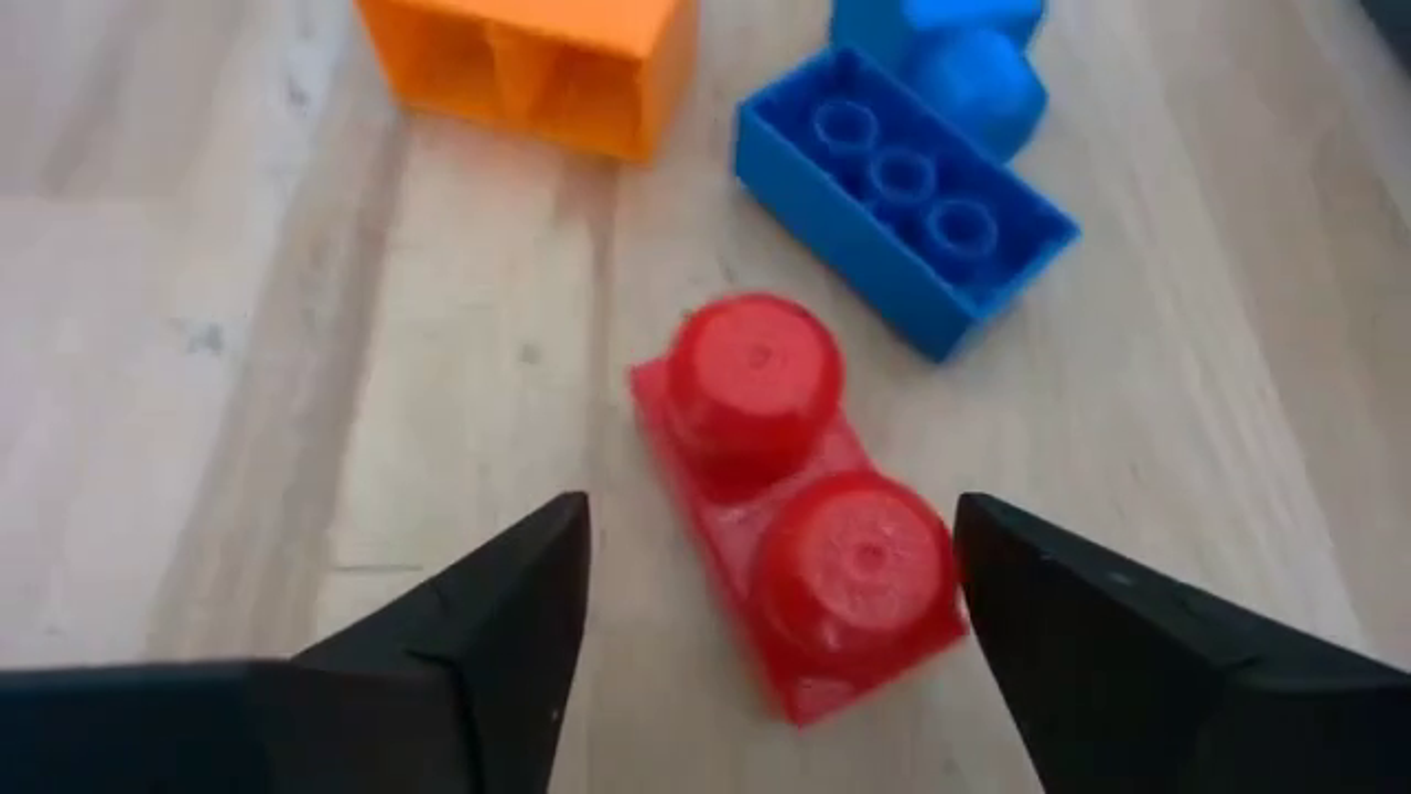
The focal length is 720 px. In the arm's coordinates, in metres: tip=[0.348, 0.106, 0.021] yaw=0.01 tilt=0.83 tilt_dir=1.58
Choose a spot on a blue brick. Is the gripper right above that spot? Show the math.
Blue brick: pixel (913, 217)
Where the gripper would land: (778, 520)
Error right in the image ≈ 0.029 m
Error up in the image ≈ 0.059 m
Image right, in the arm's axes = (cos(yaw), sin(yaw)) = (cos(0.01), sin(0.01)) = (1.000, 0.010)
Image up, in the arm's axes = (-sin(yaw), cos(yaw)) = (-0.010, 1.000)
Move = error right * image right + error up * image up = 0.029 * (1.000, 0.010) + 0.059 * (-0.010, 1.000) = (0.028, 0.059) m
New position = tip + move = (0.348, 0.106) + (0.028, 0.059) = (0.376, 0.165) m
Distance to move = sqrt(0.028^2 + 0.059^2) = 0.065 m
Lined up (within 0.02 m)? 0.065 >= 0.02, so no
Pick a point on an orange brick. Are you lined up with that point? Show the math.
Orange brick: pixel (565, 69)
Where the gripper would land: (778, 520)
Error right in the image ≈ -0.043 m
Error up in the image ≈ 0.104 m
Image right, in the arm's axes = (cos(yaw), sin(yaw)) = (cos(0.01), sin(0.01)) = (1.000, 0.010)
Image up, in the arm's axes = (-sin(yaw), cos(yaw)) = (-0.010, 1.000)
Move = error right * image right + error up * image up = -0.043 * (1.000, 0.010) + 0.104 * (-0.010, 1.000) = (-0.044, 0.104) m
New position = tip + move = (0.348, 0.106) + (-0.044, 0.104) = (0.304, 0.210) m
Distance to move = sqrt((-0.044)^2 + 0.104^2) = 0.113 m
Lined up (within 0.02 m)? 0.113 >= 0.02, so no
